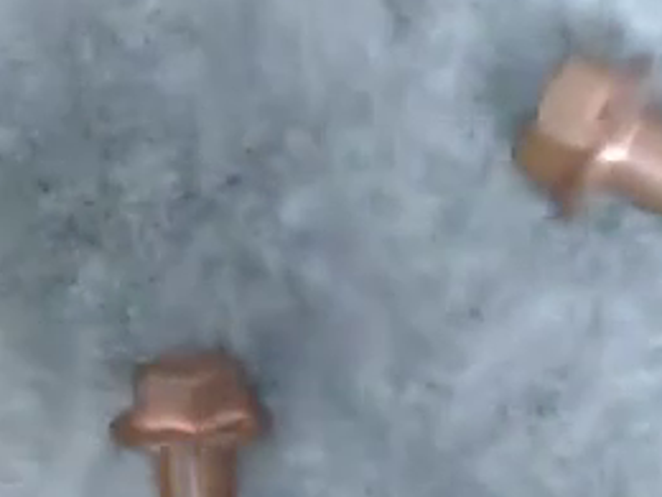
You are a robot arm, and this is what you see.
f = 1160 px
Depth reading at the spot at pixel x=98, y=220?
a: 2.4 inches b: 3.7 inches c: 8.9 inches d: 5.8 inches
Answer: d
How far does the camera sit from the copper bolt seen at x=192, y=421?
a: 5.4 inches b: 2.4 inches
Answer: a
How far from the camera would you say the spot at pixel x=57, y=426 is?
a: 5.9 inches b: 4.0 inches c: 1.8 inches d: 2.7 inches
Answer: a
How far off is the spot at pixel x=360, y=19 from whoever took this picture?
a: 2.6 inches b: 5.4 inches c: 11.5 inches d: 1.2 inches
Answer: b
